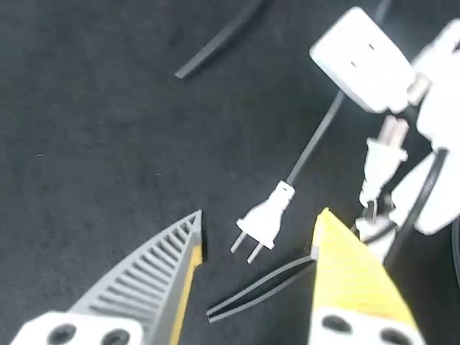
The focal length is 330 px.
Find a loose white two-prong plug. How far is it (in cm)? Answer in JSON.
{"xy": [261, 225], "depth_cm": 19.3}
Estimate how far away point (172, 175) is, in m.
0.20
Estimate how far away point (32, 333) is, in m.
0.07
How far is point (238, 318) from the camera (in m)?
0.21
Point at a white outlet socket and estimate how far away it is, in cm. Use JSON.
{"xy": [361, 60], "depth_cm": 16.7}
